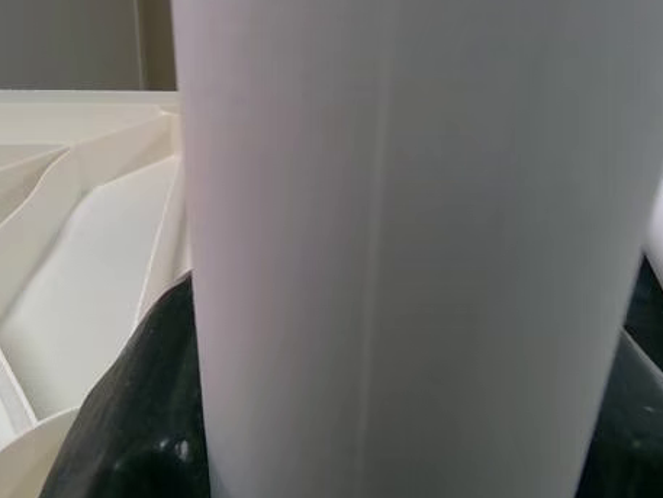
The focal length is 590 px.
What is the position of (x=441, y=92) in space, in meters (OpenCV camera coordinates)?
(0.009, -0.012, 0.046)

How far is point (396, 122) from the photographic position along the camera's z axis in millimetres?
47

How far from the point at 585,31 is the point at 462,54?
0.010 metres

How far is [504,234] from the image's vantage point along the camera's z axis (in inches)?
2.03

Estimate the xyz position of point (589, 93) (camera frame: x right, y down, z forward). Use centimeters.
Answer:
(2.1, -1.3, 4.9)

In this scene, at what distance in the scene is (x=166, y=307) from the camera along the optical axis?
0.071 m

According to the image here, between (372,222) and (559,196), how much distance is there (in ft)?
0.054

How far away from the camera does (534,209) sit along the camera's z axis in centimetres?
5.1

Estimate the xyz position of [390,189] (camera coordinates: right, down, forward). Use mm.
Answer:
(5, -5, 49)

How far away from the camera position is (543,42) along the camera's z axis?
4.5 centimetres

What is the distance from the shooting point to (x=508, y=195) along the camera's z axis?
0.050m

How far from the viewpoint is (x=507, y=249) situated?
0.171 feet

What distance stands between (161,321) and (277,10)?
0.039 meters

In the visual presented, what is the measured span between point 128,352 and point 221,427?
1.6cm

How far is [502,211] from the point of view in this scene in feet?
0.166

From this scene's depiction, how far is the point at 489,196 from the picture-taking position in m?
0.050

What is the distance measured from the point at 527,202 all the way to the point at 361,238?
1.4 cm
